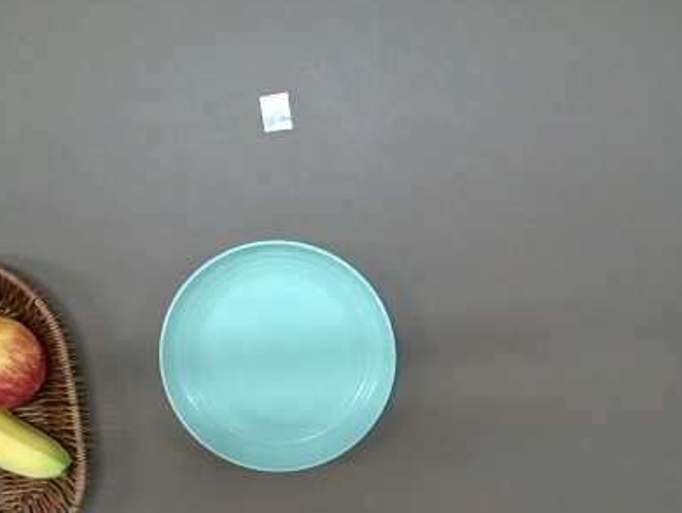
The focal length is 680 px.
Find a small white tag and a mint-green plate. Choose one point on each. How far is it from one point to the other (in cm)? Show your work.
Small white tag: at (277, 104), depth ~ 56.3 cm
Mint-green plate: at (277, 344), depth ~ 58.7 cm
Offset across the image ~ 20.1 cm
Depth offset = 58.7 - 56.3 = 2.4 cm
Total distance = sqrt(offset across the image**2 + depth offset**2) = sqrt(20.1**2 + 2.4**2) = 20.2 cm
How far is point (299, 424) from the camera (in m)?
0.590
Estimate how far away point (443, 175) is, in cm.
56.9
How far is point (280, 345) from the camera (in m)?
0.587
